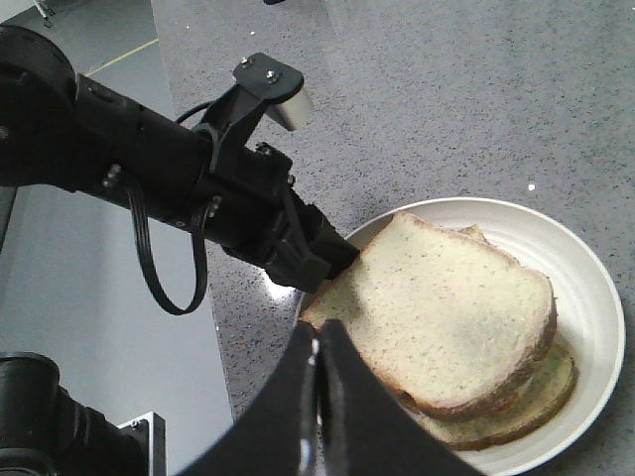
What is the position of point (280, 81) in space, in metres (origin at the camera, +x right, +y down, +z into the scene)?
(-0.019, -0.079, 0.267)

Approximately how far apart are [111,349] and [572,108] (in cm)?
163.4

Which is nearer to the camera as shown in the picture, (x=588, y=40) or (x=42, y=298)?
(x=588, y=40)

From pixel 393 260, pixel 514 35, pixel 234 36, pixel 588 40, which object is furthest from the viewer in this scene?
pixel 234 36

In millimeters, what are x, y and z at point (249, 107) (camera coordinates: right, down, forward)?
(-35, -65, 266)

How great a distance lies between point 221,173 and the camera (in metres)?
0.265

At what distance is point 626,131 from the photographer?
38.9cm

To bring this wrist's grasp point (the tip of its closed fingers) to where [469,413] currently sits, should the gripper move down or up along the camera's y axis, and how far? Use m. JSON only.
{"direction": "down", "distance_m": 0.060}

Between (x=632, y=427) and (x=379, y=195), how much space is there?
247 mm

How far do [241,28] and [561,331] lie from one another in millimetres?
711

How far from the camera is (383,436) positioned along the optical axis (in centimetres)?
6.8

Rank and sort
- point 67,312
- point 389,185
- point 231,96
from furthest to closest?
point 67,312, point 389,185, point 231,96

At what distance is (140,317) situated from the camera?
1.730 metres

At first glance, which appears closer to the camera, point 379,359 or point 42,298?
point 379,359

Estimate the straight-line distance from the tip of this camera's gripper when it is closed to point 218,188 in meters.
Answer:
0.174

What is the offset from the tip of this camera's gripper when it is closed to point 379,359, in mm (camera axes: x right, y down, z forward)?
(34, 43, 159)

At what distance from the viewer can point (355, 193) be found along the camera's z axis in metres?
0.445

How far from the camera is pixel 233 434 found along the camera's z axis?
0.231 ft

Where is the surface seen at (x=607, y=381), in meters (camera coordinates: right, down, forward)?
(0.148, 0.078, 0.249)

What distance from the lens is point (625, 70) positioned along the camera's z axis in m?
0.437

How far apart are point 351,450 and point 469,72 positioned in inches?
20.17

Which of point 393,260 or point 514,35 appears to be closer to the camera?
point 393,260

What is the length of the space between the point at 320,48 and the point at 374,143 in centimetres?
24.9

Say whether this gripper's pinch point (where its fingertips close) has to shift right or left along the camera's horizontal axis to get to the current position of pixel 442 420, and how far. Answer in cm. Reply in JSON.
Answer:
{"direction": "right", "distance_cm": 6.6}

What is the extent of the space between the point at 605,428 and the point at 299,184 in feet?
1.037

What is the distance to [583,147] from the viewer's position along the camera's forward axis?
393mm

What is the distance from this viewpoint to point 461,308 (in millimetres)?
269
